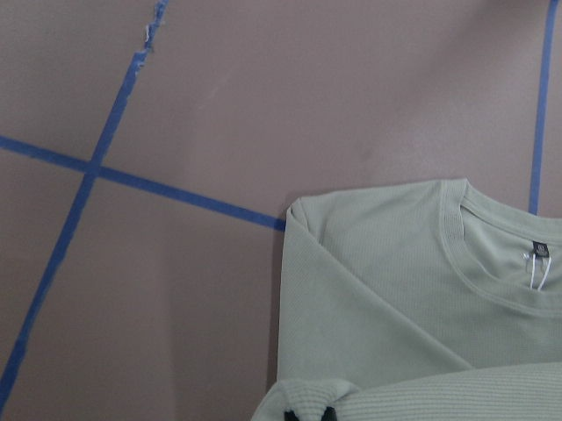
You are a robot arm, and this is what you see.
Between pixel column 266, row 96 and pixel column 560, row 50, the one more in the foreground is pixel column 266, row 96.
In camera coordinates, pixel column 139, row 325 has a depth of 314 millimeters.
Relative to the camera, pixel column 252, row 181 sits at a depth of 354 millimeters.
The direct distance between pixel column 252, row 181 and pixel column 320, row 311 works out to 124 millimeters.
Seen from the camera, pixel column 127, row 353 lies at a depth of 309 millimeters.
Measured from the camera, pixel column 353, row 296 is 345 millimeters away.
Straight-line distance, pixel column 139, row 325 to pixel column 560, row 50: 512 millimeters.
